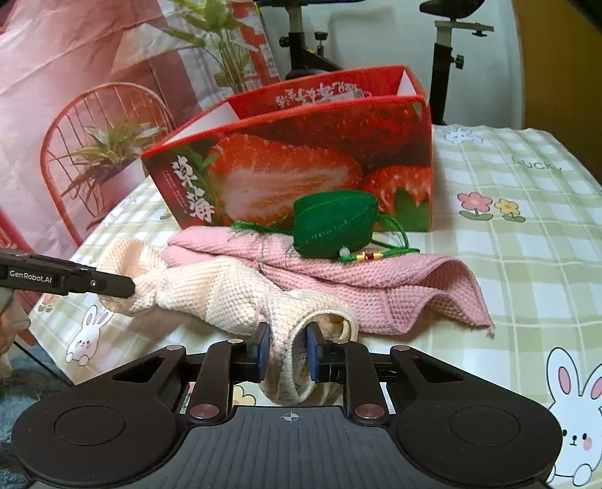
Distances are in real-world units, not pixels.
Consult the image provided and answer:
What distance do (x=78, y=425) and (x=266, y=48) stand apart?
119.8 cm

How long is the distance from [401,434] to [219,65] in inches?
40.71

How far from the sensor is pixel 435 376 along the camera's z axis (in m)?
0.069

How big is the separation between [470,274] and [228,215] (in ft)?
0.832

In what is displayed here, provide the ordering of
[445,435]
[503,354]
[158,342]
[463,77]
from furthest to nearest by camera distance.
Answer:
[463,77] > [158,342] > [503,354] > [445,435]

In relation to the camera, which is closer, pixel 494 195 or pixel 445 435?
pixel 445 435

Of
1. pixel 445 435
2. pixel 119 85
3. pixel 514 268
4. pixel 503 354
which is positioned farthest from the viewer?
pixel 119 85

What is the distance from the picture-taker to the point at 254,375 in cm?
9.0

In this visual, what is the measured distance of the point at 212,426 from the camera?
0.051 metres

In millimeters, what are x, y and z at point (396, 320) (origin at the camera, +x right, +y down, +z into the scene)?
(74, 39, 178)

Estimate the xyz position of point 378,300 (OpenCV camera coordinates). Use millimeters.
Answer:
(64, 27, 193)

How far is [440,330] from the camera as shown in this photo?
0.170 meters

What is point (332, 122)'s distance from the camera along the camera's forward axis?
0.199 m

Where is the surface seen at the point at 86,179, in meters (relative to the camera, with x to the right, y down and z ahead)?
(-0.522, -0.217, 0.570)

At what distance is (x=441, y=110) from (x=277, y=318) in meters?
1.031

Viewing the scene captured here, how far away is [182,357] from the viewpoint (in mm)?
81

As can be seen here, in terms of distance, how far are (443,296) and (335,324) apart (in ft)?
0.279

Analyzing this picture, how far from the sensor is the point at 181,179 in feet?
0.966

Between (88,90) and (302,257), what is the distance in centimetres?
73.2

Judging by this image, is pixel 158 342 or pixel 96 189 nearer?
pixel 158 342

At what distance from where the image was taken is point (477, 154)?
323mm

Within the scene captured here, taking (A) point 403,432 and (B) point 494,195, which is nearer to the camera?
(A) point 403,432

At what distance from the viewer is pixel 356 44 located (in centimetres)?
98.9
